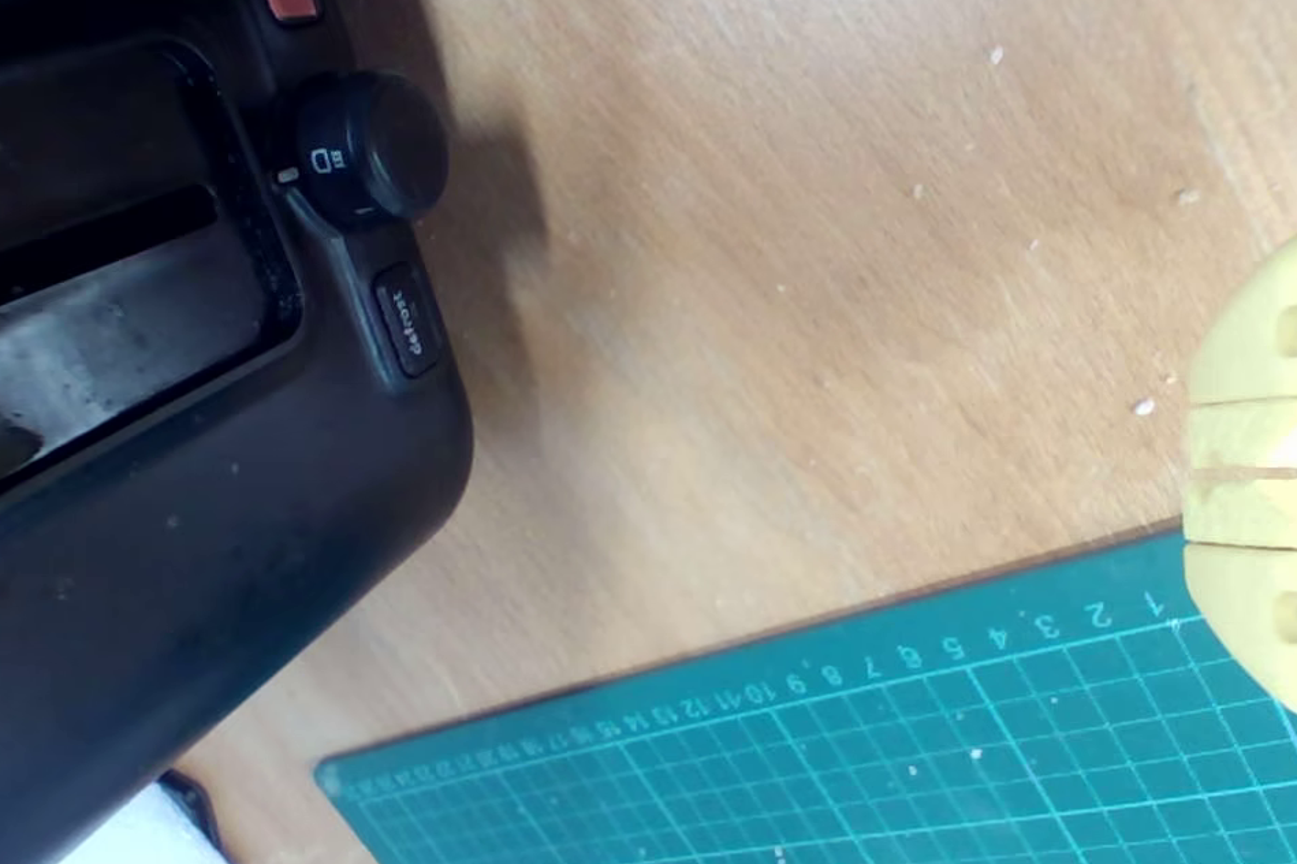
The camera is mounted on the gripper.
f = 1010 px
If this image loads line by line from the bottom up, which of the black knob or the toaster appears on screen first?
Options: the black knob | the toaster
the toaster
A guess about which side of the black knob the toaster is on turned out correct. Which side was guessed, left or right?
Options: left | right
left
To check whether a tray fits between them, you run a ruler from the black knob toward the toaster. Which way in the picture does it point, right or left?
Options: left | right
left
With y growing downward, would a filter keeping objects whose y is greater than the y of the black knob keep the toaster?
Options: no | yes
yes
